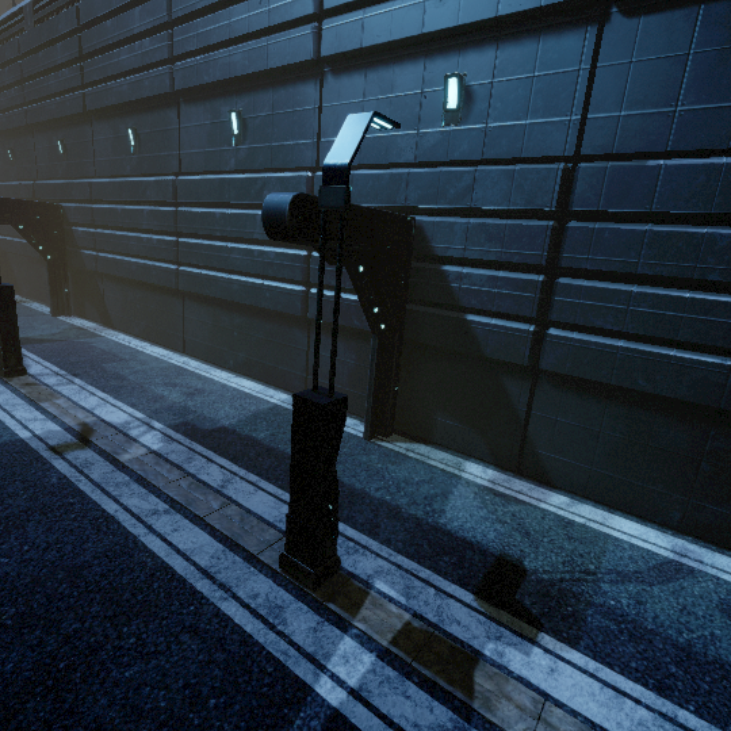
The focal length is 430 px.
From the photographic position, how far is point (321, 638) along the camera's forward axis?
487 centimetres

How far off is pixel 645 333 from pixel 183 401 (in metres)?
10.3

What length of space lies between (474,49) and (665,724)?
33.5ft

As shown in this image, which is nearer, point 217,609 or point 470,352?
point 217,609

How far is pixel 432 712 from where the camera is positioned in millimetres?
4188

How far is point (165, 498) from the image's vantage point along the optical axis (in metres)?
7.21

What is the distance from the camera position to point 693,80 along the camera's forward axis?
6.25 meters

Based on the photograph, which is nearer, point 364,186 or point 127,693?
point 127,693

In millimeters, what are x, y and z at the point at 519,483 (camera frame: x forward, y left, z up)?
(8545, -3047, -2338)

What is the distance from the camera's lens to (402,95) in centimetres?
902

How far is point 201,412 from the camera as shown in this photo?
10728mm

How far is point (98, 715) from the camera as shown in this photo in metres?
3.95

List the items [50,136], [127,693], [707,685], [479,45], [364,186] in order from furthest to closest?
[50,136] → [364,186] → [479,45] → [707,685] → [127,693]

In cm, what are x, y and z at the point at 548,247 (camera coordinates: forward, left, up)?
(761, -326, 211)

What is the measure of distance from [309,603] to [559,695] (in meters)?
2.88

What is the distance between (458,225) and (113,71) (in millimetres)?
14446

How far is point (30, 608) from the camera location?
195 inches

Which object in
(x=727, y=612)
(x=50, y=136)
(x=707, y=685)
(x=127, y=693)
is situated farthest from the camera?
(x=50, y=136)

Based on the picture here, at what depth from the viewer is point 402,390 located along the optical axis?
33.6ft

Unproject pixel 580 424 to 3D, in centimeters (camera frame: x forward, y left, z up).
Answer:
(798, -398, -109)

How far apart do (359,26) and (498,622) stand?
36.6ft

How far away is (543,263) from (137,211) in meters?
14.3

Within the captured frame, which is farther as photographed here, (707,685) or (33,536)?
(33,536)
